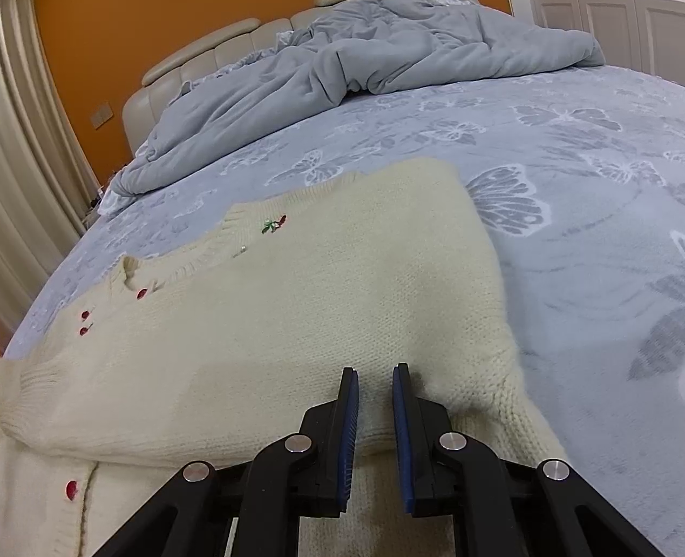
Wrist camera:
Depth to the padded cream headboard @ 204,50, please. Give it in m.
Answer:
1.206 metres
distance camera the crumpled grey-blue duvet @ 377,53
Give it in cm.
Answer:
61.5 centimetres
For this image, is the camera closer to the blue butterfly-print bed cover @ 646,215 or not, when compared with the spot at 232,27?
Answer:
yes
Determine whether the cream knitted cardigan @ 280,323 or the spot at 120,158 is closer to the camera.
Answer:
the cream knitted cardigan @ 280,323
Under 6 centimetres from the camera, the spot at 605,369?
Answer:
no
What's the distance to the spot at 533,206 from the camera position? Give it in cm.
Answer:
21.2 centimetres
